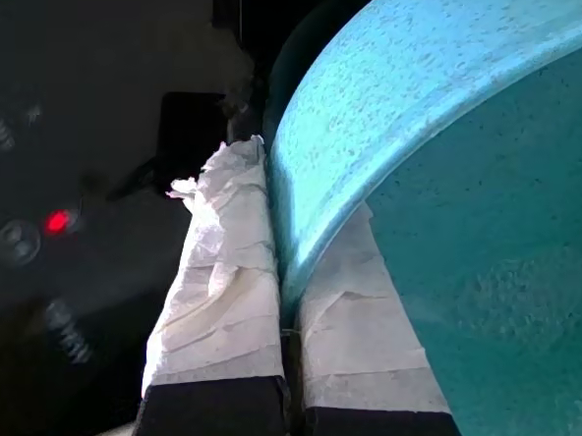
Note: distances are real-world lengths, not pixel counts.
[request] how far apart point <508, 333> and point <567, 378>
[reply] 1.9 centimetres.
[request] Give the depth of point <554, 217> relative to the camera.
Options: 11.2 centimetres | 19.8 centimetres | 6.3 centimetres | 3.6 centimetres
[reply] 19.8 centimetres
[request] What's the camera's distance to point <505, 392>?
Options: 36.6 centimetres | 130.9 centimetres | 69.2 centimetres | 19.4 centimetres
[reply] 19.4 centimetres
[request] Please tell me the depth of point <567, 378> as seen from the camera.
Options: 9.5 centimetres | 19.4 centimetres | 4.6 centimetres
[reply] 19.4 centimetres
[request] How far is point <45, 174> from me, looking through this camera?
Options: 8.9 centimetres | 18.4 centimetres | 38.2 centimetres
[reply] 18.4 centimetres
